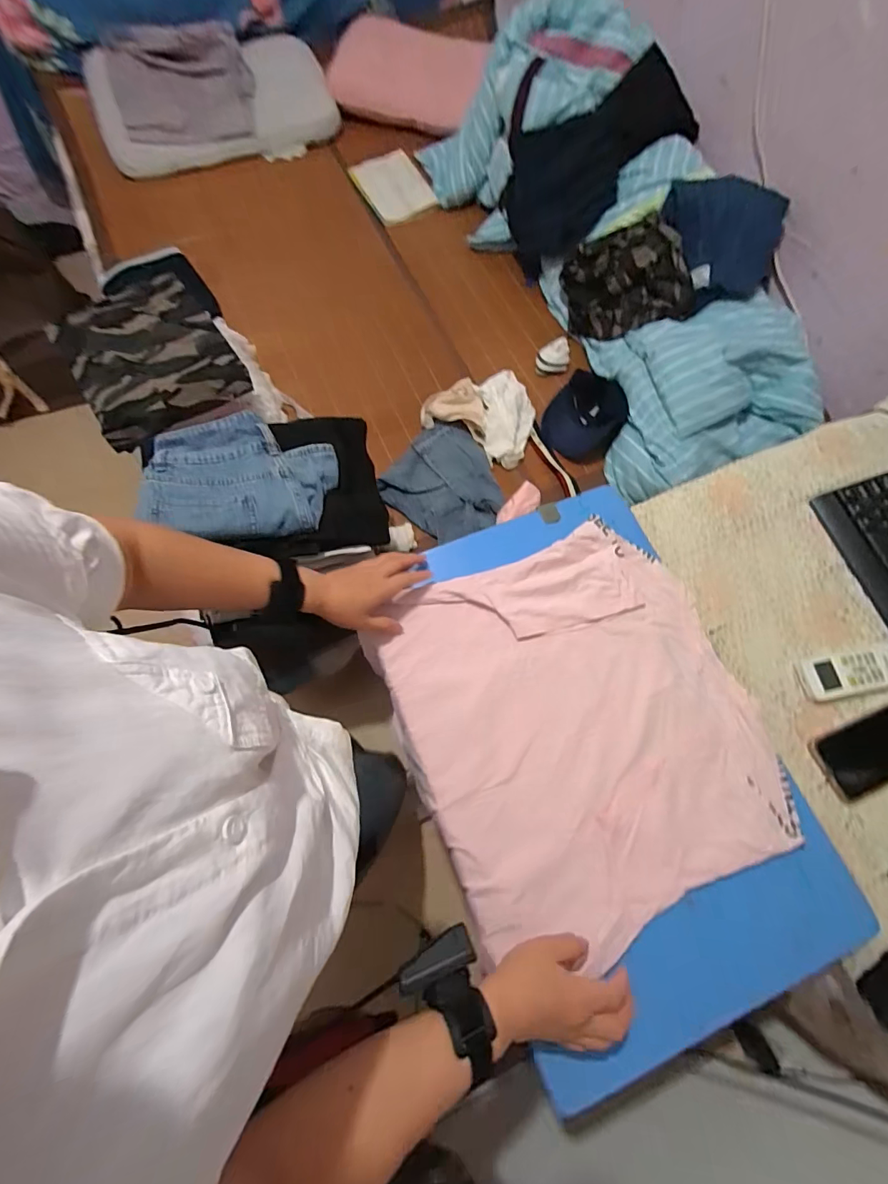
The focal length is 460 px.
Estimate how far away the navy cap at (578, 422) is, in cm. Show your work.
Opposite edges: (613, 379), (562, 458)
Physical span ≈ 22.3 cm
Span in the image = √((613 - 562)² + (458 - 379)²) = 94 px
Distance = focal length · physical span / span in the image = 460 · 22.3 / 94 = 109.1 cm
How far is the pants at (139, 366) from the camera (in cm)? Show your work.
Opposite edges: (120, 268), (207, 415)
Physical span ≈ 31.2 cm
Span in the image = √((207 - 120)² + (415 - 268)²) = 171 px
Distance = focal length · physical span / span in the image = 460 · 31.2 / 171 = 83.9 cm
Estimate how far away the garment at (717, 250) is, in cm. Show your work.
Opposite edges: (727, 175), (726, 299)
Physical span ≈ 27.7 cm
Span in the image = √((727 - 726)² + (299 - 175)²) = 124 px
Distance = focal length · physical span / span in the image = 460 · 27.7 / 124 = 102.8 cm
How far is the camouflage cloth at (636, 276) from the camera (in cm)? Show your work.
Opposite edges: (564, 298), (685, 259)
Physical span ≈ 30.5 cm
Span in the image = √((685 - 564)² + (298 - 259)²) = 127 px
Distance = focal length · physical span / span in the image = 460 · 30.5 / 127 = 110.5 cm
